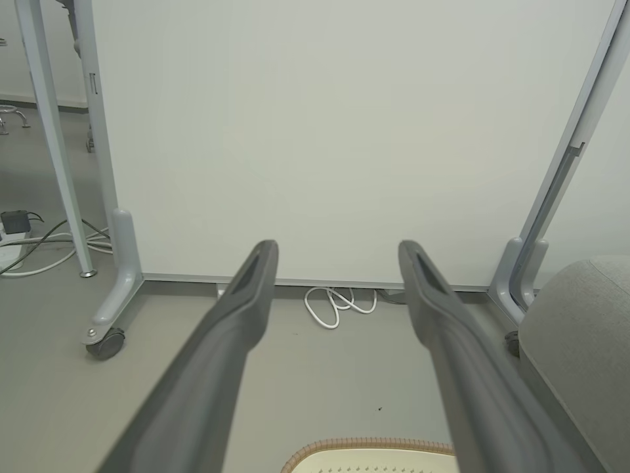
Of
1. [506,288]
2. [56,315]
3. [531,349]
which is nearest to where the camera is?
[531,349]

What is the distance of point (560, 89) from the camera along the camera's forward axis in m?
0.61

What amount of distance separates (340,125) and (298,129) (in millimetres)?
84

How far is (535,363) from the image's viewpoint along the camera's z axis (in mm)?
576

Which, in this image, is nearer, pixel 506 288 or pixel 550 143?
pixel 550 143

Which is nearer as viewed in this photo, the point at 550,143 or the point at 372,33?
the point at 372,33

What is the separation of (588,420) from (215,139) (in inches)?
31.97

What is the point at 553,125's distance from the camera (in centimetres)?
64.9

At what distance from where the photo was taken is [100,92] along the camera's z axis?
0.61 meters

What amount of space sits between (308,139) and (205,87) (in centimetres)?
21.2

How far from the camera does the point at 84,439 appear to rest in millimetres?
541

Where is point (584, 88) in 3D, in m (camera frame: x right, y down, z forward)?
(0.580, -0.320, 0.609)

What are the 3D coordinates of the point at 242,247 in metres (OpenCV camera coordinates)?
(-0.169, 0.026, 0.779)

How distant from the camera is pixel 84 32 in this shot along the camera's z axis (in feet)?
1.82

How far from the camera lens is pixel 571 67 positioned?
0.59 metres

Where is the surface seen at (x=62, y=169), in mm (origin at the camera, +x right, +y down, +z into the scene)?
(-601, -159, 802)

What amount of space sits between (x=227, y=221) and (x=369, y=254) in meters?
0.35

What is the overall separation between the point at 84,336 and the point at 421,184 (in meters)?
0.75

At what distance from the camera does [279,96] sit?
24.26 inches

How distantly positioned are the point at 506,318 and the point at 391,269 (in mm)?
388

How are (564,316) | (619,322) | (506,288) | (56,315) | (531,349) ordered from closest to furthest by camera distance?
(619,322)
(564,316)
(531,349)
(56,315)
(506,288)

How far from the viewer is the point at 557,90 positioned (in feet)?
2.01

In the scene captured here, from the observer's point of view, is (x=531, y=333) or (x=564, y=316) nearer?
(x=564, y=316)
